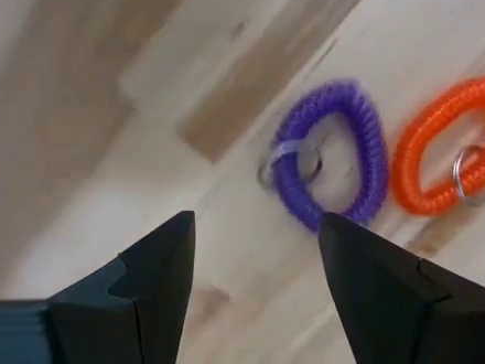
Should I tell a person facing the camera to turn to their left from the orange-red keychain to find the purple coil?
no
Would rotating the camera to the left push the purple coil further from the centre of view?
yes
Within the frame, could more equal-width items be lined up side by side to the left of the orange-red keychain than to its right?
yes
